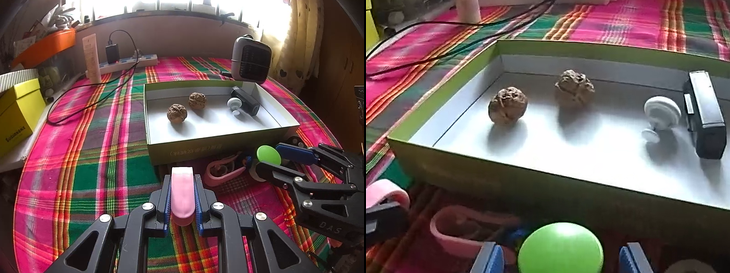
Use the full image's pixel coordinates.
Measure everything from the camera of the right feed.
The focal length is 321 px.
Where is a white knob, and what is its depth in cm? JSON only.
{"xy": [662, 113], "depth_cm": 19.3}
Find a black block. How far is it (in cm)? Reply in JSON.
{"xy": [706, 113], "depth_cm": 17.7}
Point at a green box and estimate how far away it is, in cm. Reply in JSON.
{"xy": [561, 186], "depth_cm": 14.3}
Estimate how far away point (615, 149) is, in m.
0.199
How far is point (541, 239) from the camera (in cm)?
12.4
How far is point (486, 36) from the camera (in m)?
0.355
